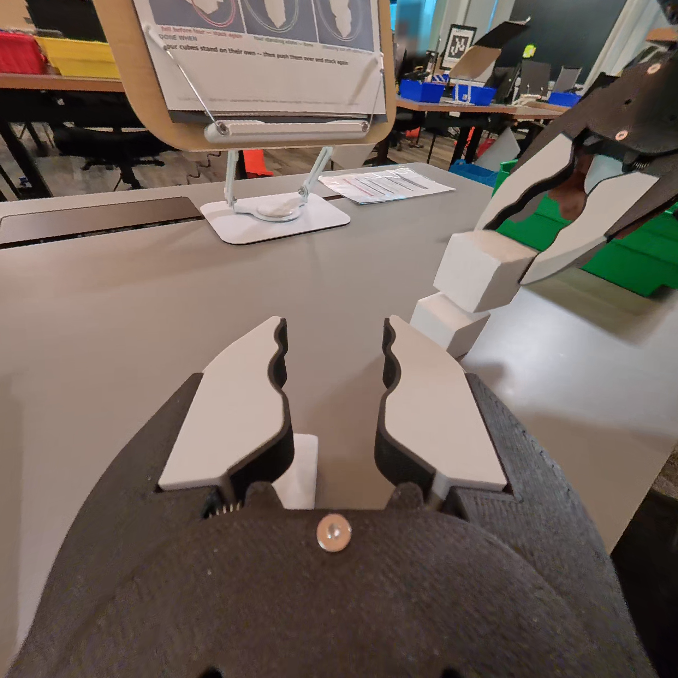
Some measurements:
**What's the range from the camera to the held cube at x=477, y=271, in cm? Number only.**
22.0

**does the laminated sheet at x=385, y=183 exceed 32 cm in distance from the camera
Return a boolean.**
true

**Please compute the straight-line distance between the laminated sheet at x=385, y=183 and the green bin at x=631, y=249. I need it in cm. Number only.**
48.1

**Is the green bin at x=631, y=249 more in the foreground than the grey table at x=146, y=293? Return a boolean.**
false

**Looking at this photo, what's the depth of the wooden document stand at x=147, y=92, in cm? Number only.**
27.9

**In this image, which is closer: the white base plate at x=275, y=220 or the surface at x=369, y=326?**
surface at x=369, y=326

